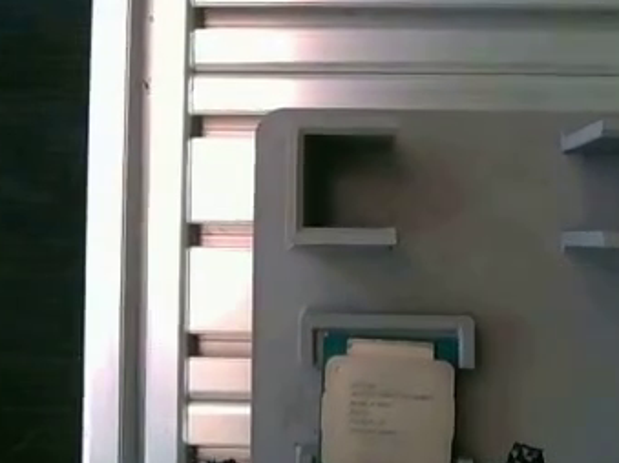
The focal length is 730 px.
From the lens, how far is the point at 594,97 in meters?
0.257

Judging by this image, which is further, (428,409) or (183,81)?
(183,81)

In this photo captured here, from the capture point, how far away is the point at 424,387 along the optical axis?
23.8 centimetres

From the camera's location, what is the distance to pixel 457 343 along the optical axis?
241 millimetres

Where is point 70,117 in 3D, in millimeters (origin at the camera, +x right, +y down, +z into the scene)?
(-369, -176, 1116)

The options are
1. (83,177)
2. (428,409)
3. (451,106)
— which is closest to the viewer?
(428,409)

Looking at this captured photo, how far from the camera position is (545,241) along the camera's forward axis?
0.823 feet

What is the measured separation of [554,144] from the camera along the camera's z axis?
0.251 meters

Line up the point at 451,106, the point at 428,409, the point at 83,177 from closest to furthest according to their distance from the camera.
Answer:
1. the point at 428,409
2. the point at 451,106
3. the point at 83,177

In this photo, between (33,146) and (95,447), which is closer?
(95,447)

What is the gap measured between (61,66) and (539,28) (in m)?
0.996

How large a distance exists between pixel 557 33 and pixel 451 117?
0.168 feet

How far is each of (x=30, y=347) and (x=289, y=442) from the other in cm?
96.8

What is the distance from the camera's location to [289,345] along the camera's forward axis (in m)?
0.255

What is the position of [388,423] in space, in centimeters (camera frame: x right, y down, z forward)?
(2.6, 6.3, 23.8)

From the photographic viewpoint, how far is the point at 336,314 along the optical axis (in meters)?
0.243

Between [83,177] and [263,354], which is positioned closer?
[263,354]

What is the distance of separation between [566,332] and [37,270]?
100.6cm

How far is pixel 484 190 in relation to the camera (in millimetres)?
252

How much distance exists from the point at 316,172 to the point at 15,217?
3.218 ft

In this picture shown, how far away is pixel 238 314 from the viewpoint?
0.263 meters

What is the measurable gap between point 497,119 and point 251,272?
10.3 cm

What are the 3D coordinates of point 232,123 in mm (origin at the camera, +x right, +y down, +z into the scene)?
(-28, -40, 266)
